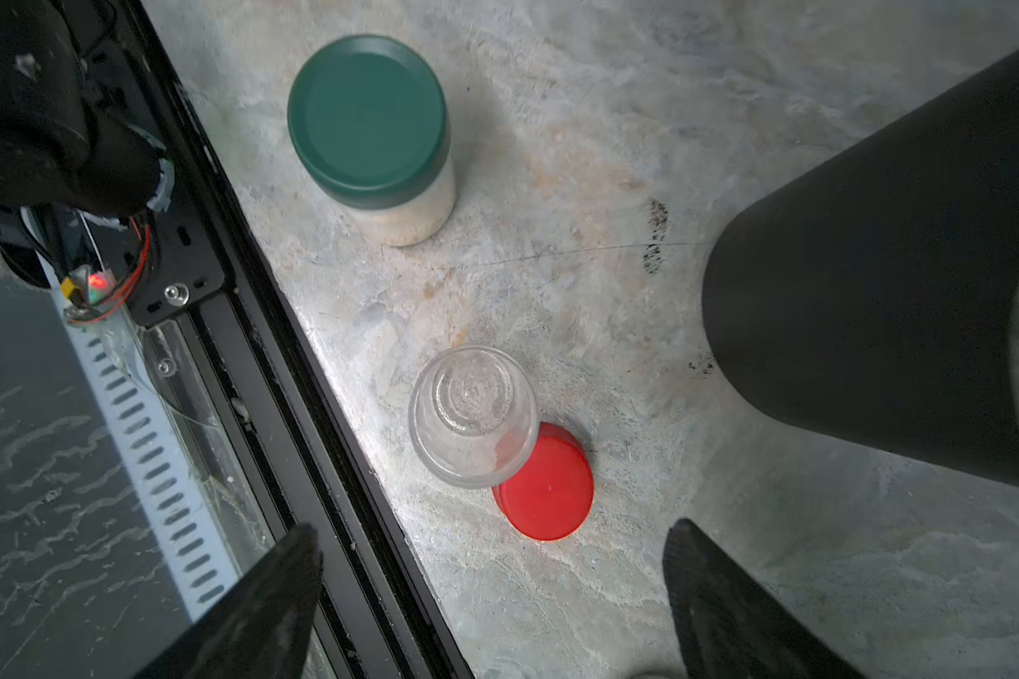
Grasp planning: width of the green lid?

~8.0 cm

What distance is the green lid from the camera at?

~21.2 cm

